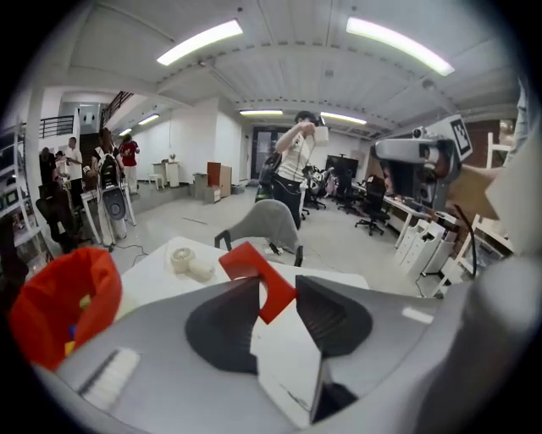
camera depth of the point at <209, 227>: 79.8 in
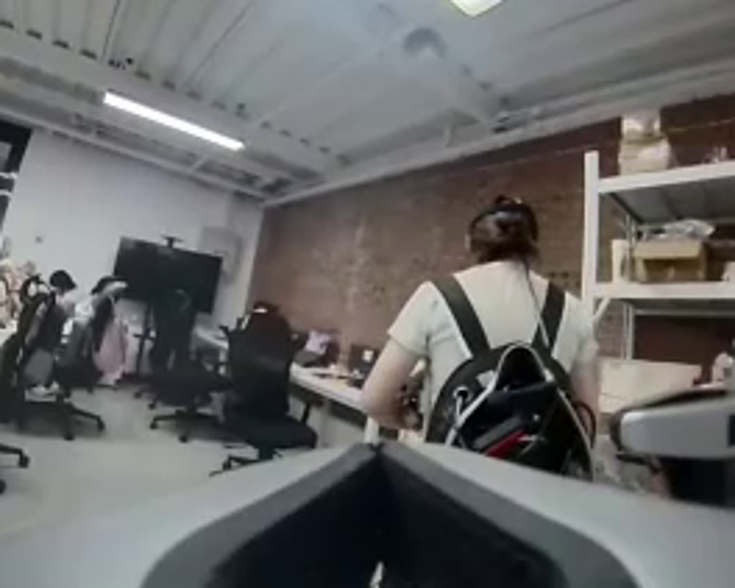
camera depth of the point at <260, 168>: 182.9 in
